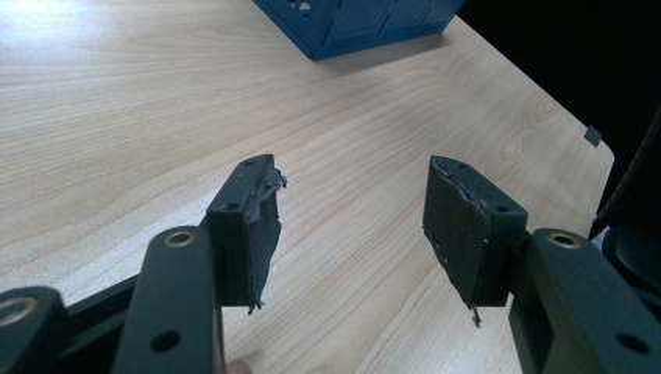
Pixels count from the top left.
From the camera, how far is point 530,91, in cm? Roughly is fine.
Somewhere near 46 cm.
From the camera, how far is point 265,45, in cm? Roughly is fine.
Somewhere near 28 cm.
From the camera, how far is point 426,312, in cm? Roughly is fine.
Somewhere near 20 cm.
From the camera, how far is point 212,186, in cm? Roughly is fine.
Somewhere near 19 cm.
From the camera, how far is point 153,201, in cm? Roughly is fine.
Somewhere near 17 cm.
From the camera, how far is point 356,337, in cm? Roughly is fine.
Somewhere near 17 cm.
